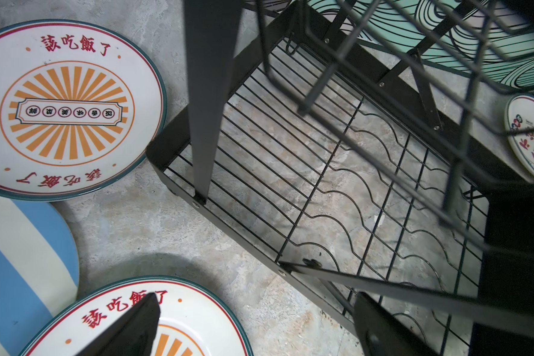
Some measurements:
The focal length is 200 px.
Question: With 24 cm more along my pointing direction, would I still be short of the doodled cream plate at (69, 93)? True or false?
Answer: false

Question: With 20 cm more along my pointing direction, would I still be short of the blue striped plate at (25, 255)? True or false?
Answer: false

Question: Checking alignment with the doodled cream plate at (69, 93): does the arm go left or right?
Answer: left

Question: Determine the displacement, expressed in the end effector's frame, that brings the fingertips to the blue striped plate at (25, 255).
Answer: 212 mm to the left, 50 mm down, 80 mm forward

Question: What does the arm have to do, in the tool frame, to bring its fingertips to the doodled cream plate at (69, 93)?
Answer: 211 mm to the left, 72 mm up, 191 mm forward

